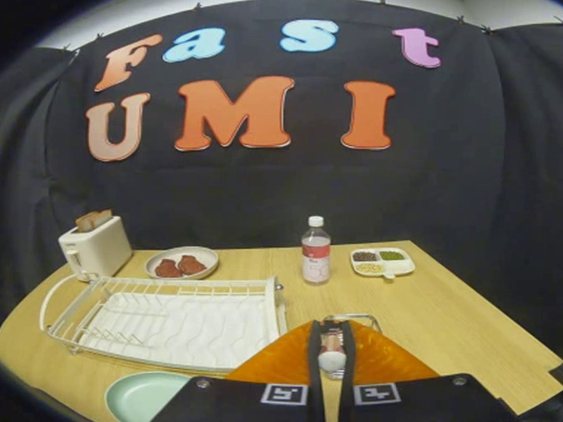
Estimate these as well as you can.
What does the tabletop look like it's made of?
It looks like light-coloured wood.
label: bottle; place at shelf level: 3; tray slot: 8
Which shelf level is the bottle meant to go on?
The bottle is meant to go on shelf level 3.
How far does the camera sit from the white dish rack located at x=166, y=324?
43.3 centimeters
What kind of pattern is on the tray under the wire rack?
It has a pattern of wavy ridges.
what is distance of the wooden table located at x=449, y=319 to the camera
42.6 centimeters
what is distance of the spot at x=147, y=139 to the camera
70.4 centimeters
The wooden table located at x=449, y=319 and the spot at x=263, y=384: distance?
52.9 centimeters
Which things are sitting along the back of the table?
Toaster, bowl of brown food, bottle, divided dish.
